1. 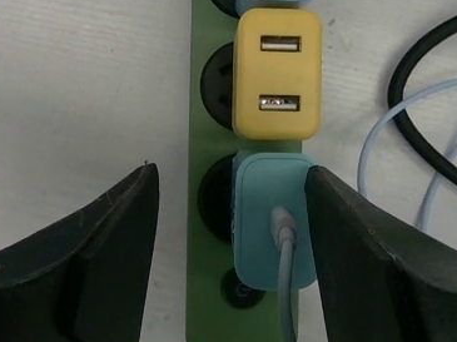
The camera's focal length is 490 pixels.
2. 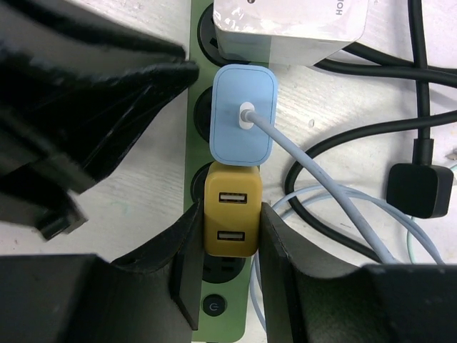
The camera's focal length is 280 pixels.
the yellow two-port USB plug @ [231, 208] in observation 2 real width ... 26 mm
